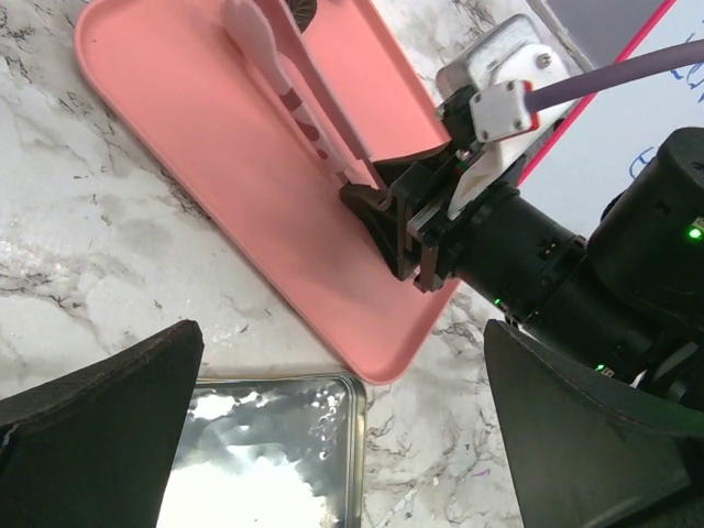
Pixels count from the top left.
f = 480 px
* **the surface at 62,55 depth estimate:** 26 cm.
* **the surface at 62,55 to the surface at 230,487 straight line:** 26 cm.
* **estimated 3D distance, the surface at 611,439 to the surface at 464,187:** 16 cm.
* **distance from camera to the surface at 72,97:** 26 cm.
